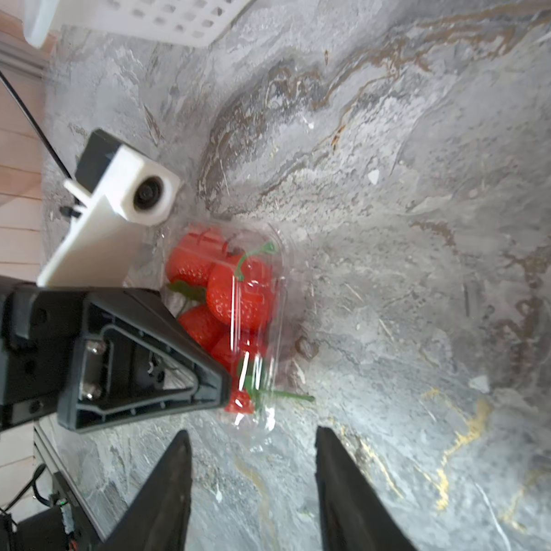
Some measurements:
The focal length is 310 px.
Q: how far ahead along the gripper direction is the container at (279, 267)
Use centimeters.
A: 10.0 cm
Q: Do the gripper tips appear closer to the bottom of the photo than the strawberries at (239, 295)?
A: yes
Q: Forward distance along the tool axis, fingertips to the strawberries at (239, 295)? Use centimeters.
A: 7.7 cm
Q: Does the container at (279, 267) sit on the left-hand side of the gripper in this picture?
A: no
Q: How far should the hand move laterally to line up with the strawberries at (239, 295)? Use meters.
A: 0.011 m to the left
